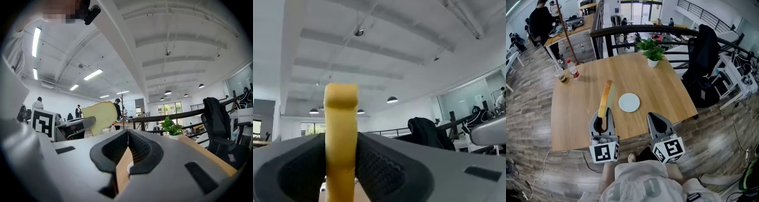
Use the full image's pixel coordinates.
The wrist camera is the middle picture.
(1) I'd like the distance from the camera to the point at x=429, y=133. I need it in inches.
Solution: Around 53.1 inches
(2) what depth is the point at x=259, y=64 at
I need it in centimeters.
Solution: Around 368.8 centimeters
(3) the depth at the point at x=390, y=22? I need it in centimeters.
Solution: Around 301.2 centimeters
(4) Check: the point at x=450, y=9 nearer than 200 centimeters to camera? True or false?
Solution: False
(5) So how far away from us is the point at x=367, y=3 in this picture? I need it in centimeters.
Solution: Around 250.2 centimeters
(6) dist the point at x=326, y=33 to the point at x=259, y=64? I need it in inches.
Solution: Around 133.3 inches
